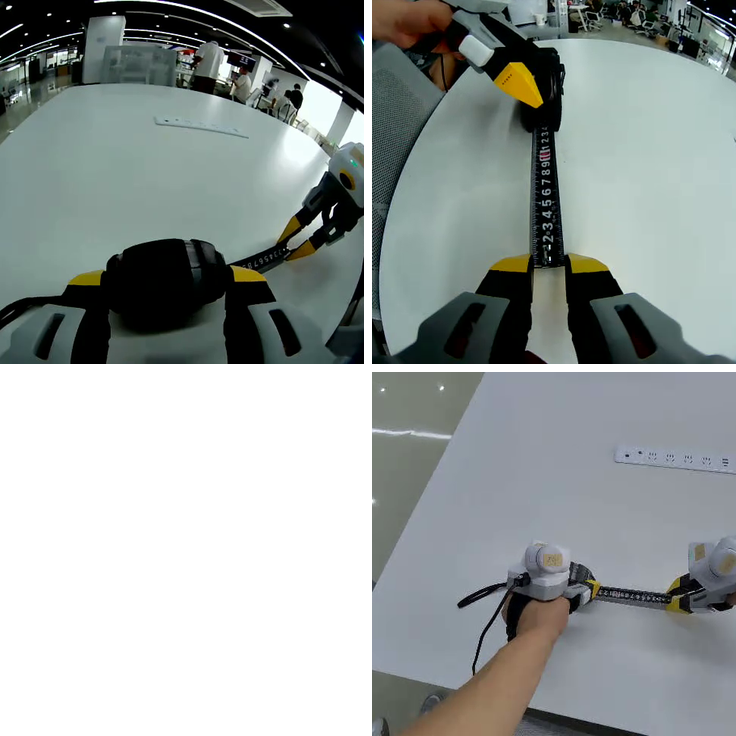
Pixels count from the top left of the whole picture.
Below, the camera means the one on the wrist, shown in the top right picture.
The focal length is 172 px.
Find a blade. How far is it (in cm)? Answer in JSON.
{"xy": [546, 211], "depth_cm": 13.3}
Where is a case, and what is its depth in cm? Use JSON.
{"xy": [544, 90], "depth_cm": 15.5}
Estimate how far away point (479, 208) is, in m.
0.156
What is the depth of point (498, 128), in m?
0.210
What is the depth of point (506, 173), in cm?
17.3
